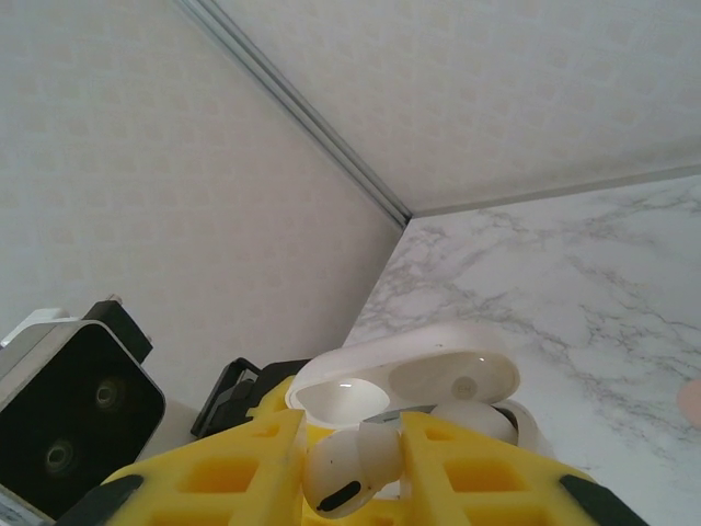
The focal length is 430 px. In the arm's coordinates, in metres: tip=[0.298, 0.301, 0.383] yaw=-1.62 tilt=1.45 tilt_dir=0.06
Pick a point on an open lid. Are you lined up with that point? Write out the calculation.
Open lid: at (415, 374)
Going straight down, the gripper lands at: (352, 430)
Offset right in the picture: about 0.014 m
Offset up in the picture: about 0.011 m
Picture right, in the arm's axes = (cos(yaw), sin(yaw)) = (cos(-1.62), sin(-1.62)) = (-0.049, -0.999)
Picture up, in the arm's axes = (-sin(yaw), cos(yaw)) = (0.999, -0.049)
Move = offset right * picture right + offset up * picture up = 0.014 * (-0.049, -0.999) + 0.011 * (0.999, -0.049) = (0.010, -0.015) m
Goal = tip + move = (0.298, 0.301) + (0.010, -0.015) = (0.308, 0.286) m
Length of the move = sqrt(0.010^2 + (-0.015)^2) = 0.018 m
Lined up (within 0.02 m)? 0.018 < 0.02, so yes
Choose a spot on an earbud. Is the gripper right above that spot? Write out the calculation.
Earbud: at (340, 466)
Going straight down, the gripper lands at: (352, 430)
Offset right in the picture: about -0.001 m
Offset up in the picture: about -0.009 m
Picture right, in the arm's axes = (cos(yaw), sin(yaw)) = (cos(-1.62), sin(-1.62)) = (-0.049, -0.999)
Picture up, in the arm's axes = (-sin(yaw), cos(yaw)) = (0.999, -0.049)
Move = offset right * picture right + offset up * picture up = -0.001 * (-0.049, -0.999) + (-0.009) * (0.999, -0.049) = (-0.009, 0.001) m
Goal = tip + move = (0.298, 0.301) + (-0.009, 0.001) = (0.289, 0.302) m
Length of the move = sqrt((-0.009)^2 + 0.001^2) = 0.009 m
Lined up (within 0.02 m)? 0.009 < 0.02, so yes
